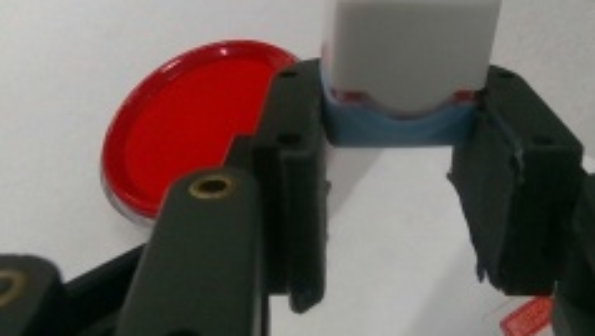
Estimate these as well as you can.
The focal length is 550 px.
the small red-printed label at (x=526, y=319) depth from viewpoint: 0.13 meters
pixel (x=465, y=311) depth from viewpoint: 0.14 meters
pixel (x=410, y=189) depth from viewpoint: 0.17 meters
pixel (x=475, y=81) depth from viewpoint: 0.10 meters
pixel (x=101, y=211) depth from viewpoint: 0.20 meters
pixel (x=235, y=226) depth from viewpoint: 0.07 meters
